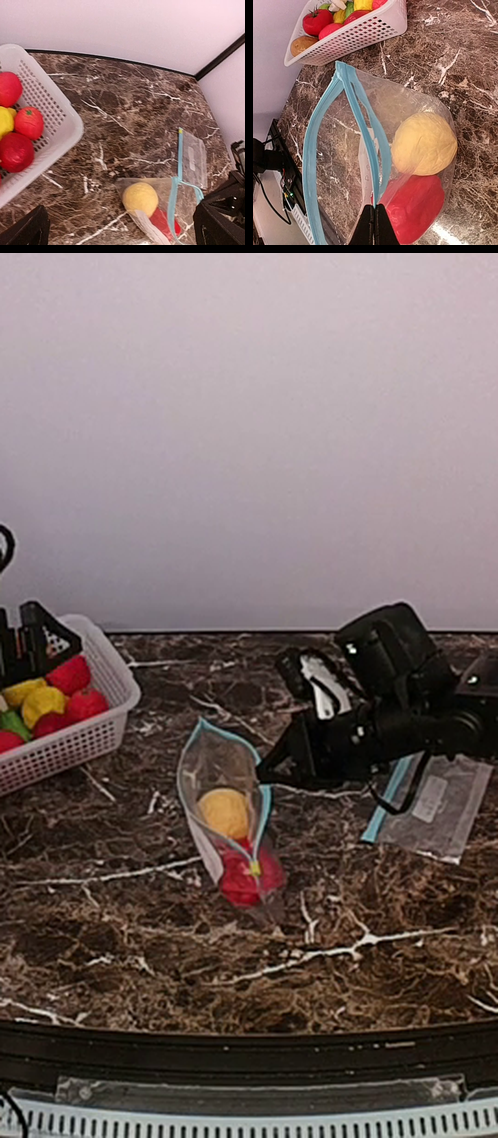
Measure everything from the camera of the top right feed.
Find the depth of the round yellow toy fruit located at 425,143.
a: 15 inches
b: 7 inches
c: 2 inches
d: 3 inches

b

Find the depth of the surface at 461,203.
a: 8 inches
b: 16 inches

a

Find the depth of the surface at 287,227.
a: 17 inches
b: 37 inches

a

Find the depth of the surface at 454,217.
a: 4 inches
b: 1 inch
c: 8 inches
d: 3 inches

c

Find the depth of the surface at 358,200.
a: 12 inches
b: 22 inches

a

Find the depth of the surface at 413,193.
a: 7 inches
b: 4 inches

a

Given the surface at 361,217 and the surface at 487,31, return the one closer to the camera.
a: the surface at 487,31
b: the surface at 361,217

b

